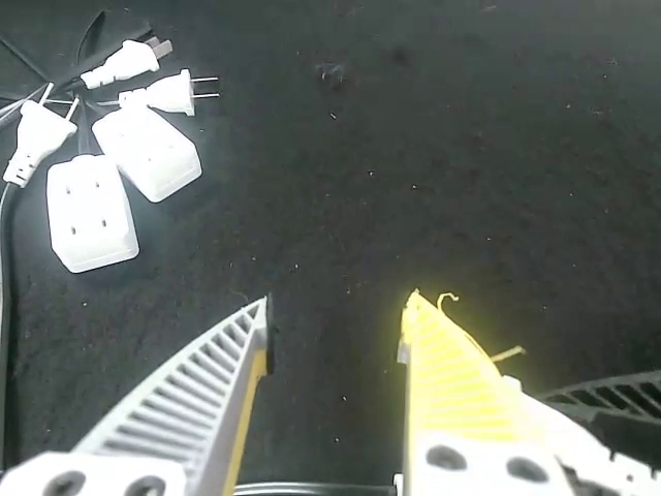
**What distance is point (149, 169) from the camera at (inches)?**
Depth: 8.5 inches.

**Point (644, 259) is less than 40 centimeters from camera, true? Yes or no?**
Yes.

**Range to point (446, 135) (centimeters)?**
27.0 centimeters, roughly.

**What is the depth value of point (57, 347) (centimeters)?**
Depth: 19.1 centimeters.

